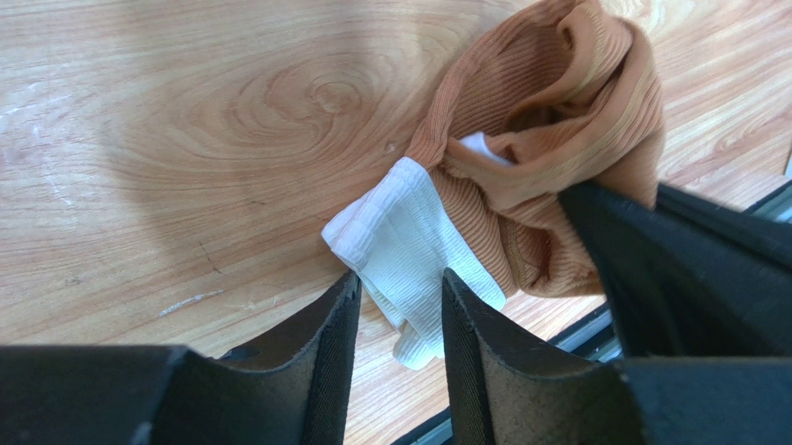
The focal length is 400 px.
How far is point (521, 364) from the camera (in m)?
0.068
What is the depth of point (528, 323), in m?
0.224
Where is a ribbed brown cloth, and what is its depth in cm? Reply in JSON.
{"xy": [504, 93], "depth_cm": 13.7}
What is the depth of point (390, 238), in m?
0.133
